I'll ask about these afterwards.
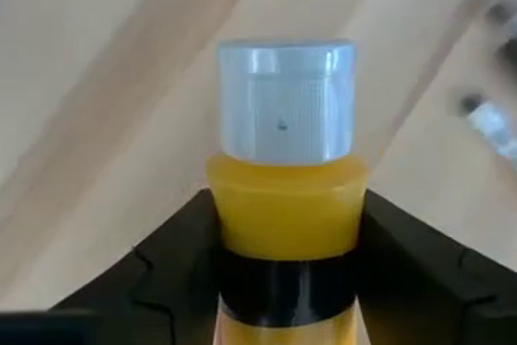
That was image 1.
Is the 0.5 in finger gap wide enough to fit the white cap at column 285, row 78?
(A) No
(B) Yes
(A)
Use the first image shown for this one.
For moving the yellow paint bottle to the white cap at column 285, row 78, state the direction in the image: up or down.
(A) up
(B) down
(A)
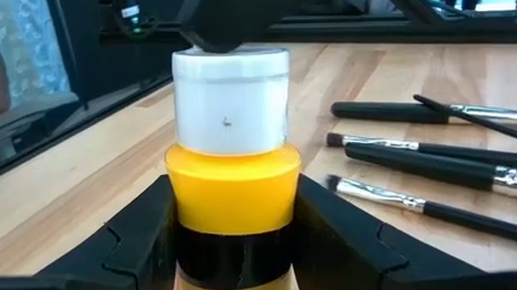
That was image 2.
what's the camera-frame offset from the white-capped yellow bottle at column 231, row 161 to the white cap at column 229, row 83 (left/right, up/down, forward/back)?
Left by 0.0 in, up by 0.6 in and back by 0.2 in
